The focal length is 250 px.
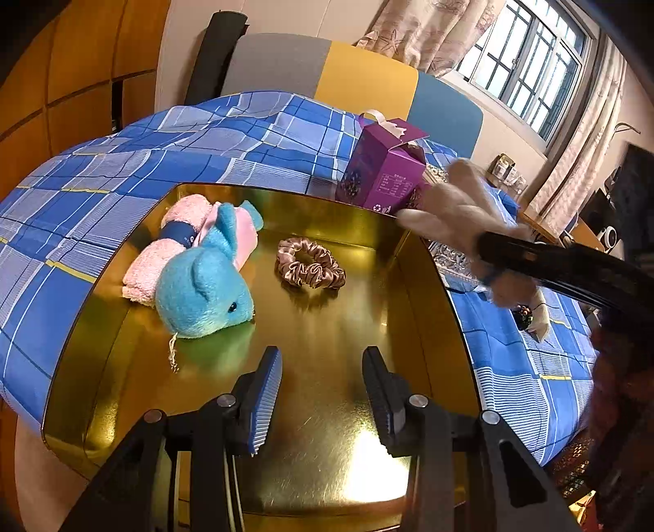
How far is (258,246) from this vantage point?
259mm

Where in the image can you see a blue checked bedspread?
(98,176)

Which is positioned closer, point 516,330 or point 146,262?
point 146,262

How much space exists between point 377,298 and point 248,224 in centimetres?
14.5

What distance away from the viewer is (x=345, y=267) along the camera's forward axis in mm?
272

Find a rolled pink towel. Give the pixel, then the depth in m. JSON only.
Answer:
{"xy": [164, 246], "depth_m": 0.176}

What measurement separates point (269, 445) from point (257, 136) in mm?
574

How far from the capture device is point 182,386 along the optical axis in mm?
150

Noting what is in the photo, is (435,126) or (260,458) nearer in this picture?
(260,458)

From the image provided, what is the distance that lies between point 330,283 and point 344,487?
17.0 cm

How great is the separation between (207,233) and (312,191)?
0.771 ft

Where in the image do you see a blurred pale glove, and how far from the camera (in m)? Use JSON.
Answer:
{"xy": [462, 209], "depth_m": 0.147}

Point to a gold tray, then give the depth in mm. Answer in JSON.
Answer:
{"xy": [413, 287], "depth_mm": 255}

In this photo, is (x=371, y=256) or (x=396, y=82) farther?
(x=396, y=82)

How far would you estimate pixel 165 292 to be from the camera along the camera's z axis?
0.138 meters

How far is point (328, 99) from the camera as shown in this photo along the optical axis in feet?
2.533

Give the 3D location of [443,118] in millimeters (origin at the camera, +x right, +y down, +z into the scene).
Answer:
(527, -721, 812)

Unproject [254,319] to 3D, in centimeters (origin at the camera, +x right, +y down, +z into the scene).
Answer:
(-5.5, 2.8, 20.3)

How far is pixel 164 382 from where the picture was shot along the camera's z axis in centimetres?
14.6

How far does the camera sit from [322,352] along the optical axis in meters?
0.200

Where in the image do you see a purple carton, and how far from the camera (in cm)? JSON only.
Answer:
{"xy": [382, 172], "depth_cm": 26.2}

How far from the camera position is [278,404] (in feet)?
0.534

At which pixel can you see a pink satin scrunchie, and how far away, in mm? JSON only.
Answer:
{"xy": [311, 264], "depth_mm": 242}
